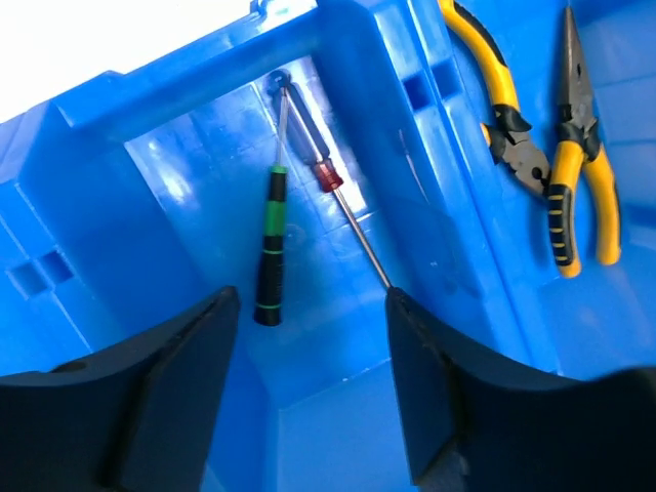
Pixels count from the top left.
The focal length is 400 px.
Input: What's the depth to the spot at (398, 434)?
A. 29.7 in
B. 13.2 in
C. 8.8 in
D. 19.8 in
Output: C
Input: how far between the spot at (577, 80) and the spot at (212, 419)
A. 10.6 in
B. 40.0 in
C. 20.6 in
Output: A
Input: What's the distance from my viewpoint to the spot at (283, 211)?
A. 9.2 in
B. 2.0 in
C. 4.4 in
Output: A
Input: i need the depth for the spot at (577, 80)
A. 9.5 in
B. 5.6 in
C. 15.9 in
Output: A
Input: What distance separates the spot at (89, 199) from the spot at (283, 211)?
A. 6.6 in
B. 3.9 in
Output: B
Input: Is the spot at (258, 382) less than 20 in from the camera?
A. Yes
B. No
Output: A
